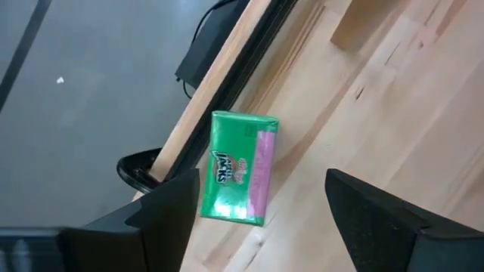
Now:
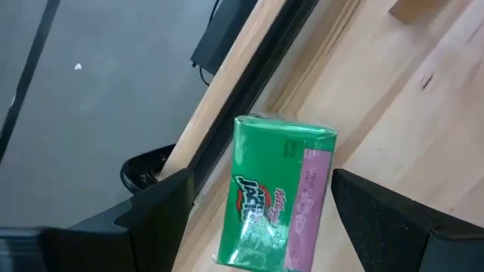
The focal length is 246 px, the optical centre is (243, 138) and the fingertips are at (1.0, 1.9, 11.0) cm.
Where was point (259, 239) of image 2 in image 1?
[229, 196]
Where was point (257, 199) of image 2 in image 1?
[227, 166]
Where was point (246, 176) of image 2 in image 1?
[219, 150]
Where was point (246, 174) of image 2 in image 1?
[219, 149]
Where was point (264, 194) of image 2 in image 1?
[231, 162]
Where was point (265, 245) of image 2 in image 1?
[233, 199]
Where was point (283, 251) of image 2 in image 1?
[246, 203]
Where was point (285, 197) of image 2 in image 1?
[246, 164]
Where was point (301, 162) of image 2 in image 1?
[256, 140]
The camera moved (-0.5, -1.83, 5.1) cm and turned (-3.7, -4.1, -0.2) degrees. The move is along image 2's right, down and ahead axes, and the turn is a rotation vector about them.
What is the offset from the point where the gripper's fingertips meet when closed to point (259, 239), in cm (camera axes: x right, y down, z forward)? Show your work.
Same point in image 1: (229, 196)
Lens distortion: small
With the camera's turn undone = (229, 196) rotated by (3.7, 4.1, 0.2) degrees = (247, 179)
Disparity in y = 179 − 239 = -60 px
Pixels from centre = 179 − 138 = 41 px
Depth = (focal length × move down − pixels from centre × move ahead) ÷ disparity = (246 × (-1.83) − 41 × 5.1) ÷ (-60) = (-450.18 − 209.1) ÷ (-60) = -659.28 ÷ (-60) = 11.0 cm
Right of the camera = (x − centre x) × depth ÷ focal length = (259 − 243) × 11.0 ÷ 246 = 0.7 cm
Down from the camera = (y − centre y) × depth ÷ focal length = (239 − 138) × 11.0 ÷ 246 = 4.5 cm
Offset = (right, down, depth) − fingertips = (0.7, 4.5, 11.0) − (1.0, 1.9, 11.0) = (-0.3, 2.6, 0.0) cm
If I closed now, would that point be between the fingertips? no
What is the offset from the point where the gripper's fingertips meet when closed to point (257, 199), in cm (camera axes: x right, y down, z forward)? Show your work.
Same point in image 1: (227, 166)
Lens distortion: small
With the camera's turn undone = (227, 166) rotated by (3.7, 4.1, 0.2) degrees = (245, 150)
Disparity in y = 150 − 199 = -49 px
Pixels from centre = 150 − 138 = 12 px
Depth = (focal length × move down − pixels from centre × move ahead) ÷ disparity = (246 × (-1.83) − 12 × 5.1) ÷ (-49) = (-450.18 − 61.2) ÷ (-49) = -511.38 ÷ (-49) = 10.4 cm
Right of the camera = (x − centre x) × depth ÷ focal length = (257 − 243) × 10.4 ÷ 246 = 0.6 cm
Down from the camera = (y − centre y) × depth ÷ focal length = (199 − 138) × 10.4 ÷ 246 = 2.6 cm
Offset = (right, down, depth) − fingertips = (0.6, 2.6, 10.4) − (1.0, 1.9, 11.0) = (-0.4, 0.7, -0.6) cm
If I closed now, would that point be between the fingertips? yes
